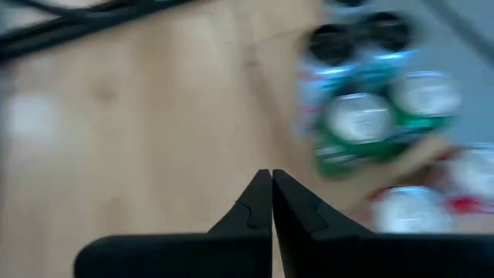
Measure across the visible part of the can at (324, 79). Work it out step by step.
Real size ≈ 4.8 cm
Edge pixels: (299, 78), (348, 80)
Size in the image = sqrt((348 - 299)^2 + (80 - 78)^2) = 49 px
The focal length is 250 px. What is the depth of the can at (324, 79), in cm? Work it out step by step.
Distance = focal length * real size / size in the image = 250 * 4.8 / 49 = 24.5 cm
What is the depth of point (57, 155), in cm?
45.0
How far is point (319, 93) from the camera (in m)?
0.26
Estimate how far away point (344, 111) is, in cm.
24.5
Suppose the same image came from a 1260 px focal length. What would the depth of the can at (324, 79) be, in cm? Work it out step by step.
Distance = focal length * real size / size in the image = 1260 * 4.8 / 49 = 123.4 cm
